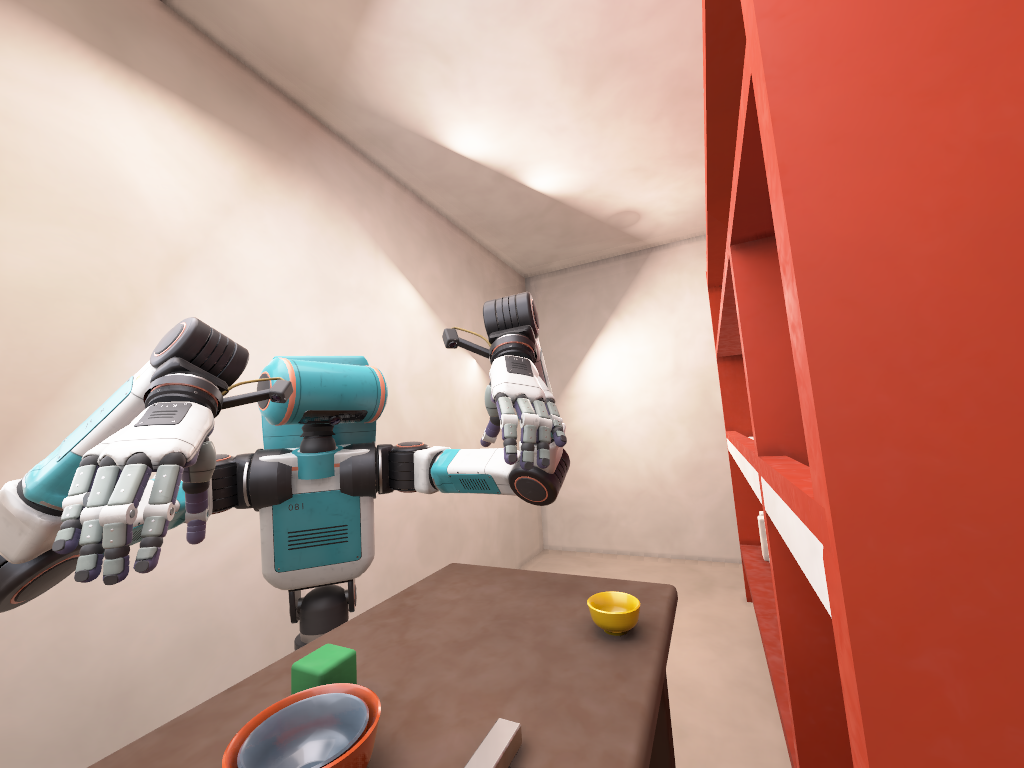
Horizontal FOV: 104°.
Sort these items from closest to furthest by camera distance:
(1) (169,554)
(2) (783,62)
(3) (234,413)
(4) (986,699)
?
(4) (986,699) < (2) (783,62) < (1) (169,554) < (3) (234,413)

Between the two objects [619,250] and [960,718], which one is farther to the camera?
[619,250]

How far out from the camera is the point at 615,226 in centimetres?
308.2

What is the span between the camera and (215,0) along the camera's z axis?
1357 mm

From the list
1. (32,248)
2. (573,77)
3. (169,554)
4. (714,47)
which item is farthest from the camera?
(573,77)

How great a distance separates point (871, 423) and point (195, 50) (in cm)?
217.1

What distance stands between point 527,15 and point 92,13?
53.02 inches

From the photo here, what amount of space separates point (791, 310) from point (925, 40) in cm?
23.7

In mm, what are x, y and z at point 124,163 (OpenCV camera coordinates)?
(-1167, -664, 1212)

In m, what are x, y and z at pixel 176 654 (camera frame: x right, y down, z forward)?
(-0.998, 0.804, 1.196)

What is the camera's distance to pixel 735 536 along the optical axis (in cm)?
305.2

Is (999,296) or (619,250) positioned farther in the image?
(619,250)

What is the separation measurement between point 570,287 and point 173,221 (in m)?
3.00

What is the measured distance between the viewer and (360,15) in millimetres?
1434

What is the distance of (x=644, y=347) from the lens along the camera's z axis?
345.2 centimetres

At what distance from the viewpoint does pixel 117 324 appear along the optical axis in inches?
45.54

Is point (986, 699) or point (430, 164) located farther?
point (430, 164)

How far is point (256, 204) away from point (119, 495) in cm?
164.2

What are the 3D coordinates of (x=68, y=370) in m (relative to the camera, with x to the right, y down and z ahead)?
(-1.166, -0.035, 1.057)

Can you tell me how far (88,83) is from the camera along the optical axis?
1157mm

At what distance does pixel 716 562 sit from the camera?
10.105 ft

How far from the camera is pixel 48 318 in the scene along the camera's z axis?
103.5 centimetres

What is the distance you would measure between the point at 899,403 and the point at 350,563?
0.94m
